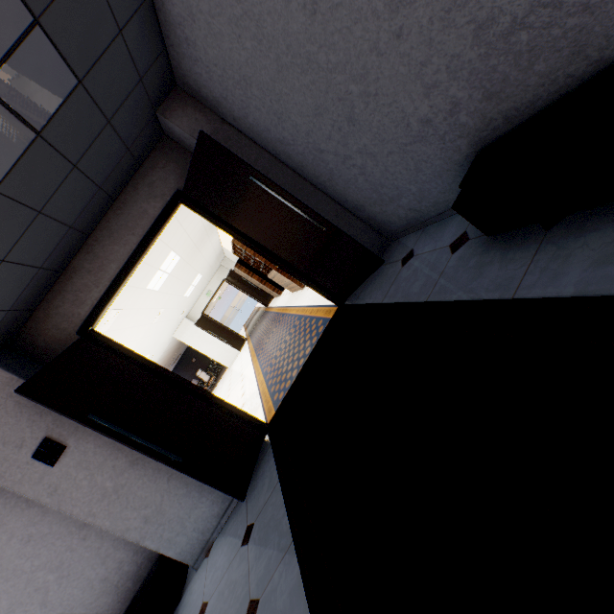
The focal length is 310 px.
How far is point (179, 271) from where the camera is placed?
834cm

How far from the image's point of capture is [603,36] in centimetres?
126

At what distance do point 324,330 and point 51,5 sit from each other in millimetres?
3641

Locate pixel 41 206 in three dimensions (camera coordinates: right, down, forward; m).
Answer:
(-2.27, -0.86, 2.62)

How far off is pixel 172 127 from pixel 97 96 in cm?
99

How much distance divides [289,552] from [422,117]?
120 inches

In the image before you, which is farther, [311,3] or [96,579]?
[96,579]

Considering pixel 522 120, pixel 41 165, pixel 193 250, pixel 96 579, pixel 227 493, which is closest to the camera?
pixel 522 120

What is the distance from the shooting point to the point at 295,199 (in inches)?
134

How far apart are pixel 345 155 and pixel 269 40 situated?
1.05 m

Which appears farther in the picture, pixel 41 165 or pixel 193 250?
pixel 193 250

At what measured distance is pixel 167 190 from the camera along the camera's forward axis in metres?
3.70

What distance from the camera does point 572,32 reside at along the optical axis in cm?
130

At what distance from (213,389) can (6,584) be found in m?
13.1

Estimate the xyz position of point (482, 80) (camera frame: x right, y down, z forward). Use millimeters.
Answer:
(942, -1220, 1651)

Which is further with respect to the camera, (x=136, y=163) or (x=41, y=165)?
(x=136, y=163)

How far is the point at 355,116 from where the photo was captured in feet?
7.77

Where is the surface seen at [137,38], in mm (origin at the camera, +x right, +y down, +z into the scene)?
(-1388, -2197, 2516)

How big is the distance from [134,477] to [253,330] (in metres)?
11.4

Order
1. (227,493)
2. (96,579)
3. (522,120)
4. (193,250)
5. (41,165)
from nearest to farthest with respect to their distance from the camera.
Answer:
(522,120)
(41,165)
(227,493)
(96,579)
(193,250)

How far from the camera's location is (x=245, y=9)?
2.05 meters

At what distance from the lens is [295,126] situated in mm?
2871

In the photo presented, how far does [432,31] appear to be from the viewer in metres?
1.57
